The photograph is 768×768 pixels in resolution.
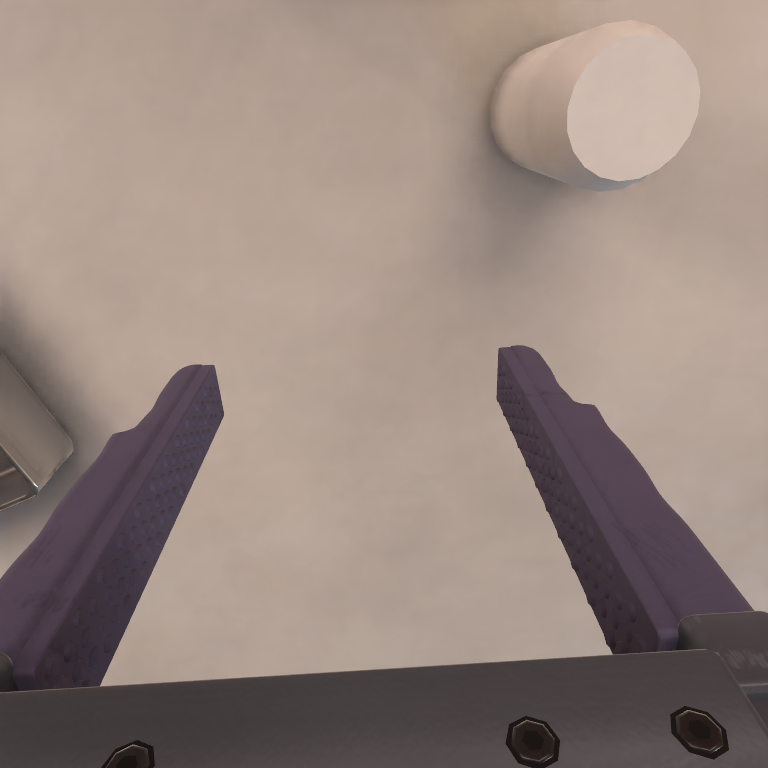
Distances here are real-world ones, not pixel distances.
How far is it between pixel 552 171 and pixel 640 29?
0.212 feet

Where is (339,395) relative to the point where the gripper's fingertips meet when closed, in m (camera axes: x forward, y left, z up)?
(0.272, 0.027, -0.010)

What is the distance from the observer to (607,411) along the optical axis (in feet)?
1.49

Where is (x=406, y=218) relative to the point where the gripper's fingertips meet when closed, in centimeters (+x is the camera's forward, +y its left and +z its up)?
(21.6, -2.3, 11.0)

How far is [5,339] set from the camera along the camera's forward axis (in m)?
0.41

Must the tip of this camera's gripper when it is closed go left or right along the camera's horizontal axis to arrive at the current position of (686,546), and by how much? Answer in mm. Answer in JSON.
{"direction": "right", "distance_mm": 54}

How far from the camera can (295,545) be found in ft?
1.65

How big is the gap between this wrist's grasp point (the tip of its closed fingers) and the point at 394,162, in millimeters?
246

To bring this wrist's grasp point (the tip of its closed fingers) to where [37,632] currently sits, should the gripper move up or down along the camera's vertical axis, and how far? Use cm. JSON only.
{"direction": "down", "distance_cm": 3.5}

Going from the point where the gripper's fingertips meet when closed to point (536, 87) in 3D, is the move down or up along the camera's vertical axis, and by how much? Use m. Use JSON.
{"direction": "up", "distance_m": 0.137}

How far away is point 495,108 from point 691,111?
5.05 inches

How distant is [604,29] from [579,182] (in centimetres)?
6.1

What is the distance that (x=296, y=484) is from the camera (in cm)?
47.5

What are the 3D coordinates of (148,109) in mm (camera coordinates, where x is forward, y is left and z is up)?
(351, 144, 168)

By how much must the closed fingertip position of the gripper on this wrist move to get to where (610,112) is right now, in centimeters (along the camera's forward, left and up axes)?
(7.3, -10.3, 11.4)

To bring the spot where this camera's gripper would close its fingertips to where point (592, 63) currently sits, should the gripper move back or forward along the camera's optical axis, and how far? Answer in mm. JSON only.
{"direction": "forward", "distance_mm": 65}

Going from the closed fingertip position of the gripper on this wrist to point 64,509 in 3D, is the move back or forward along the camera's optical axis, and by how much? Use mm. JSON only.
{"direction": "back", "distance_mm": 64}

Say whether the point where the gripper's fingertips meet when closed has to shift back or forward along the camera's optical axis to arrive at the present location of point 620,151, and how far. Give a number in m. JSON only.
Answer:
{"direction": "forward", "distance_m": 0.080}

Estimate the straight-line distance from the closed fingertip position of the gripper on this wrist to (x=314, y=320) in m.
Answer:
0.25

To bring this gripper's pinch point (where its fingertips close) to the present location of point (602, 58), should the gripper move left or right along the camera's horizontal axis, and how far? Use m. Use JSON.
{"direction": "right", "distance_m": 0.096}
